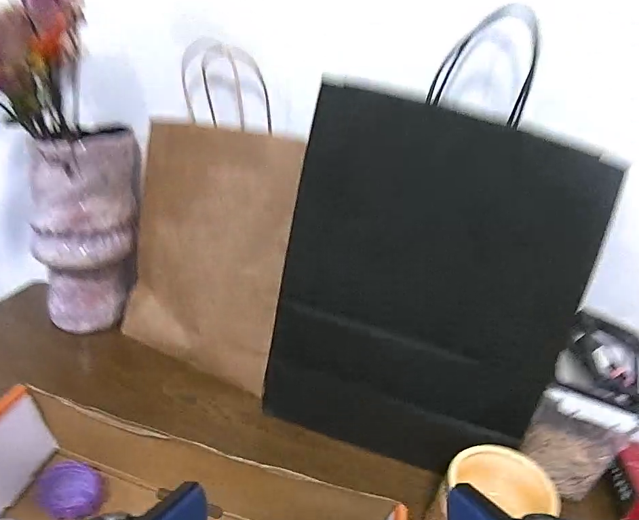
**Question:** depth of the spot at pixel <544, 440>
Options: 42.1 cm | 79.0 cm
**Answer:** 42.1 cm

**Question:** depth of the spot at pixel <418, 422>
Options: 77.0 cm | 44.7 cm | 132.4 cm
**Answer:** 44.7 cm

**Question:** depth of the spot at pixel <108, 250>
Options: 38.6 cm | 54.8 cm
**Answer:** 54.8 cm

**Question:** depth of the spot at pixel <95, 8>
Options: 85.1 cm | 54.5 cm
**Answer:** 54.5 cm

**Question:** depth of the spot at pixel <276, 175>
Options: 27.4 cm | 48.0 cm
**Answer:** 48.0 cm

